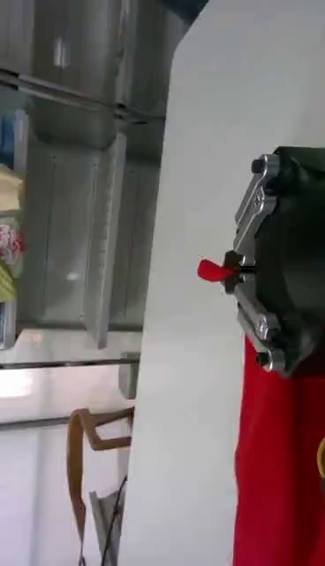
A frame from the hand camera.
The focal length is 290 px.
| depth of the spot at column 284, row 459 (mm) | 235 |
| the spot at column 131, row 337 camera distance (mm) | 1495 |
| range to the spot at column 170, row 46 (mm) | 1295 |
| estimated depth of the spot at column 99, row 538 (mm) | 832 |
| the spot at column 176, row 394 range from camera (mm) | 433 |
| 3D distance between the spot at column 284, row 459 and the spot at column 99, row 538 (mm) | 893 |
